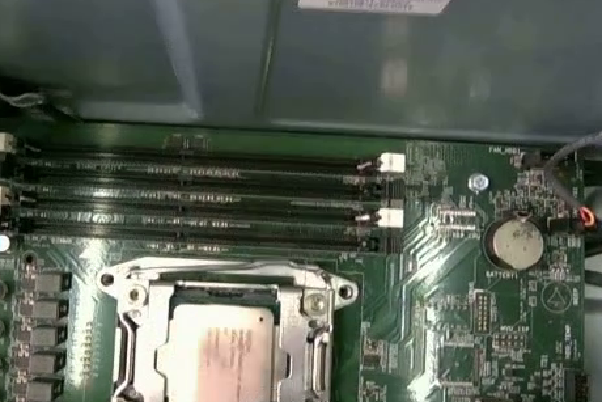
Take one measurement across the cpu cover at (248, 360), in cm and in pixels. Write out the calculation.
Actual span ≈ 8.3 cm
Edges: (115, 356), (331, 363)
Apparent span = √((331 - 115)² + (363 - 356)²) = 216 px
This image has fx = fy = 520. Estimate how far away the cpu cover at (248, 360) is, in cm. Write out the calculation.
Depth = focal length · actual span / apparent span = 520 · 8.3 / 216 = 20.0 cm
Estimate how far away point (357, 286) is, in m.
0.205
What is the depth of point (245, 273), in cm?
20.4
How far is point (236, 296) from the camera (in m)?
0.202
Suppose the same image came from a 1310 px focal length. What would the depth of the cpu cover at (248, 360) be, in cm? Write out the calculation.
Depth = focal length · actual span / apparent span = 1310 · 8.3 / 216 = 50.3 cm
